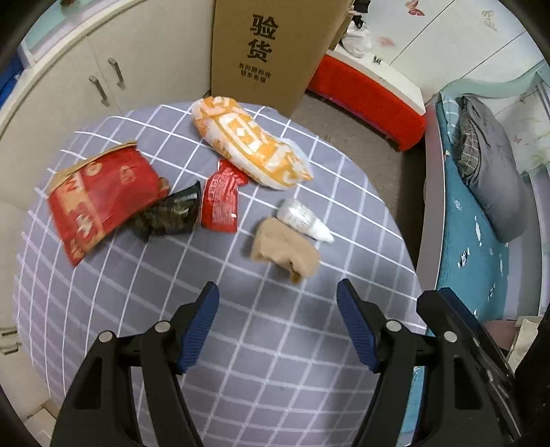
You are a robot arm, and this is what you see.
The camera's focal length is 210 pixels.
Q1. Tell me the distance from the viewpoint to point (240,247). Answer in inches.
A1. Somewhere near 7.5 in.

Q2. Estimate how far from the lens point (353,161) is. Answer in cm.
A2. About 112.5 cm.

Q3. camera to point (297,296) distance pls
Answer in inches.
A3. The depth is 7.7 in.

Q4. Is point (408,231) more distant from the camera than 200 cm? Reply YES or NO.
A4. NO.

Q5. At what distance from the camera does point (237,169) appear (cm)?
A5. 19.3 cm from the camera.

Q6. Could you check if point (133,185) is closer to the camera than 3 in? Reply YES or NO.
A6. NO.

